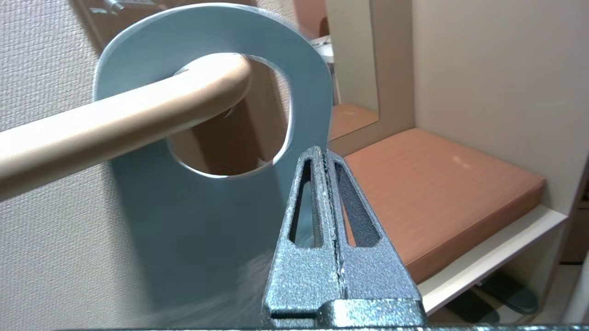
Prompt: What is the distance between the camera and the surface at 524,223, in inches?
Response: Looks like 29 inches.

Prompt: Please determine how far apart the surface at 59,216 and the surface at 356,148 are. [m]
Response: roughly 0.93 meters

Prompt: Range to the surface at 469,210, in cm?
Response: The depth is 68 centimeters.

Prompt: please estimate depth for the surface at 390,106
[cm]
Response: The camera is 99 centimeters from the surface at 390,106.

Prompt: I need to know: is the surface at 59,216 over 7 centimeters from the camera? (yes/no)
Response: Yes.

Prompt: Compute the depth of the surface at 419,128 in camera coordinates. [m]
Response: Close to 1.05 meters.

